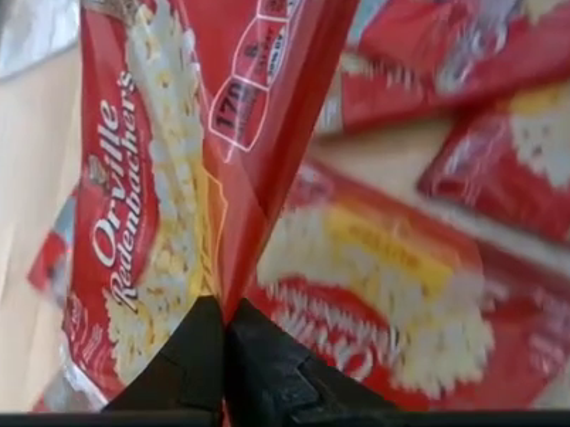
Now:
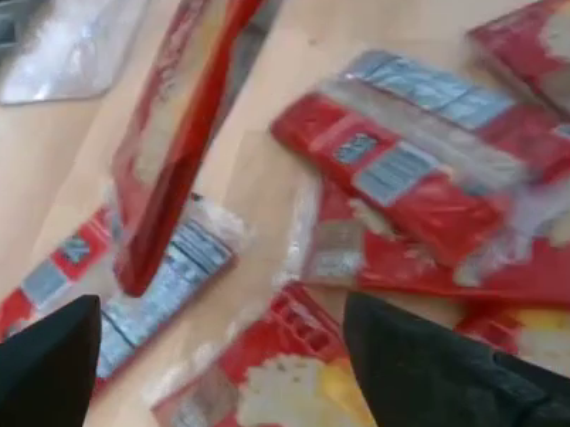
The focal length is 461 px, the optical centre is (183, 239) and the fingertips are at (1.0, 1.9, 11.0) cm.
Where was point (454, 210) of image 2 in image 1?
[422, 21]
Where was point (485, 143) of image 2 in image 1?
out of view
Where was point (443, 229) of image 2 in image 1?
[414, 43]
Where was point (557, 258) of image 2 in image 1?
[536, 31]
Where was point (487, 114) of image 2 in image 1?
out of view
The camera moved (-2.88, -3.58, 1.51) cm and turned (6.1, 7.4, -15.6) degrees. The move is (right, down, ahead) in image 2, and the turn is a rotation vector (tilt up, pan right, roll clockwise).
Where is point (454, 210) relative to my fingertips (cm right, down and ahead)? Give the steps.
Same point in image 1: (422, 21)
Lens distortion: small
With the camera's turn undone = (422, 21) rotated by (-6.1, -7.4, 15.6) degrees = (383, 146)
Disparity in x = 383 - 454 = -71 px
Pixels from centre = 383 - 183 = 200 px
Depth = (focal length × move right - pixels from centre × move ahead) / disparity = (461 × (-2.88) - 200 × 1.51) / (-71) = (-1327.68 - 302) / (-71) = -1629.68 / (-71) = 23.0 cm
Right of the camera ≈ 13.7 cm
Down from the camera ≈ -1.5 cm
Offset = (right, down, depth) - fingertips = (13.7, -1.5, 23.0) - (1.0, 1.9, 11.0) = (12.7, -3.4, 12.0) cm
If I closed now, would that point be between the fingertips? no
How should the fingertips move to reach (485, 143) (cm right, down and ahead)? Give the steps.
Same point in image 1: out of view, so can't triangulate
Depth by eye ≈ 24.2 cm
Right of the camera ≈ 16.1 cm
Down from the camera ≈ -5.1 cm
Offset = (right, down, depth) - fingertips = (16.1, -5.1, 24.2) - (1.0, 1.9, 11.0) = (15.1, -7.0, 13.2) cm
If I closed now, would that point be between the fingertips? no
